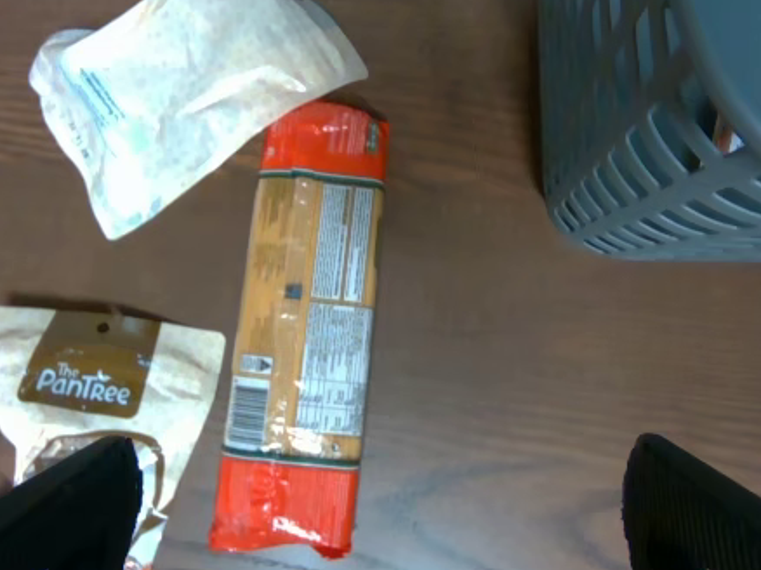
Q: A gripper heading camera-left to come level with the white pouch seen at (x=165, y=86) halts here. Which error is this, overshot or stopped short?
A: stopped short
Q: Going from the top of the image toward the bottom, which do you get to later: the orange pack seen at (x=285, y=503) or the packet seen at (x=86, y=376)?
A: the orange pack
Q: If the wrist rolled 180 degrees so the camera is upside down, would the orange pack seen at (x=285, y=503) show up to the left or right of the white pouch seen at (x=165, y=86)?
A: left
